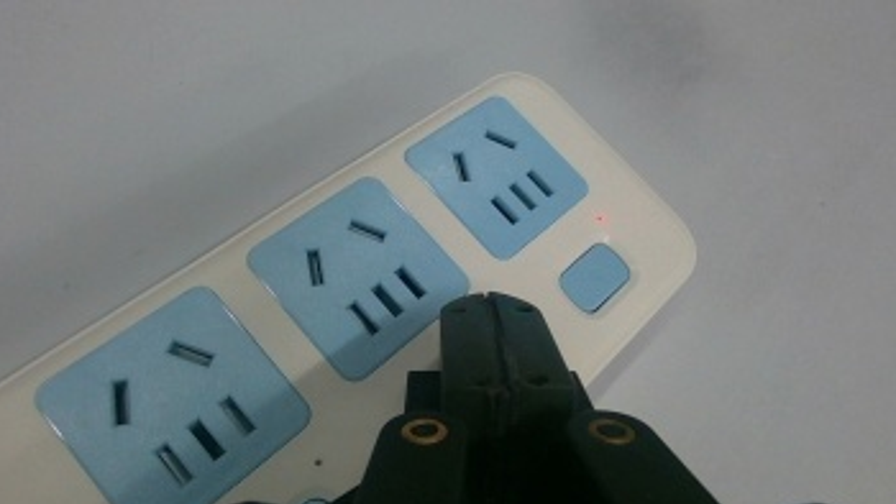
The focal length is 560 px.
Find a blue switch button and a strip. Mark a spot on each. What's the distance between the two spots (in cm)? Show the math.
Blue switch button: at (595, 275), depth ≈ 12.7 cm
Strip: at (300, 252), depth ≈ 11.2 cm
Difference in the image plane ≈ 6.4 cm
Depth difference = 12.7 − 11.2 = 1.5 cm
Total distance = √(difference in the image plane² + depth difference²) = √(6.4² + 1.5²) = 6.6 cm
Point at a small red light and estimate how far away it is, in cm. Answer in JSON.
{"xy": [597, 218], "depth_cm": 13.3}
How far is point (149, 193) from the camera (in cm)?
14.2
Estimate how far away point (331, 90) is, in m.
0.165
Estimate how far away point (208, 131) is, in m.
0.151
